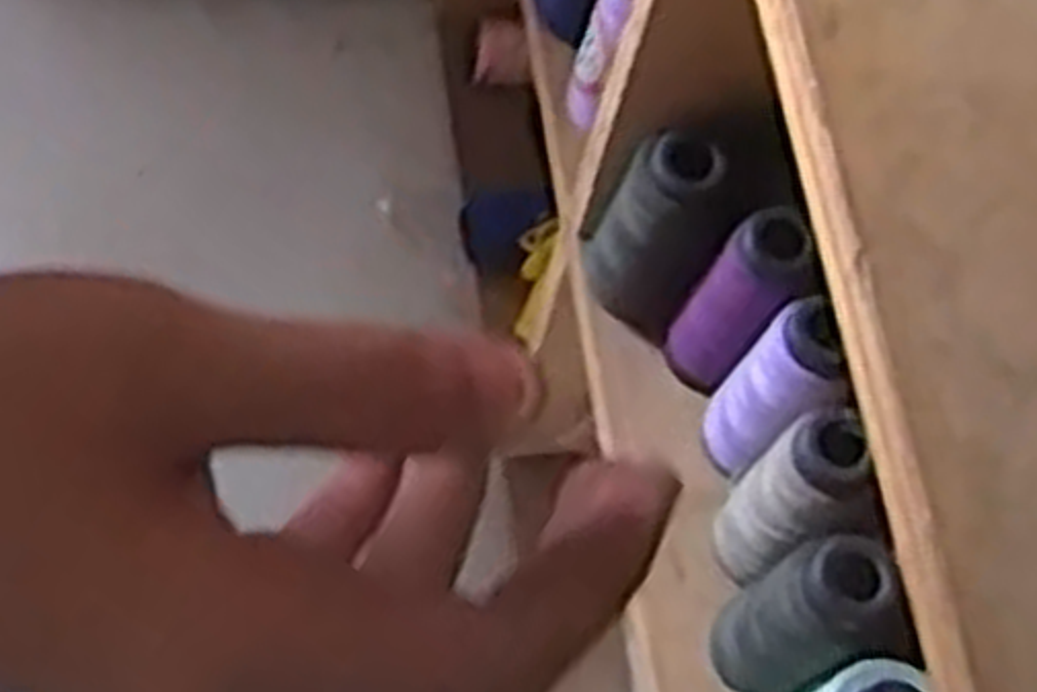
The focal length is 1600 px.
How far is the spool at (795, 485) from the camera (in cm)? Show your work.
Edges: (713, 527), (872, 462)
Real span ≈ 6.8 cm
Span in the image = sqrt((872 - 713)^2 + (527 - 462)^2) = 172 px
Depth = focal length * real span / span in the image = 1600 * 6.8 / 172 = 63.3 cm
